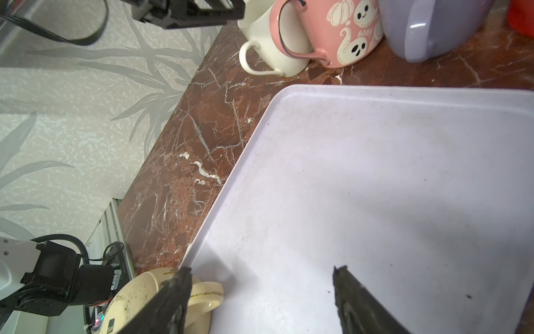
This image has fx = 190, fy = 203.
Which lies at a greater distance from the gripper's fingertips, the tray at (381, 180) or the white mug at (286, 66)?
the white mug

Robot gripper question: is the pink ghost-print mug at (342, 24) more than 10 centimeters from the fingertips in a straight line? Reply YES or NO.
YES

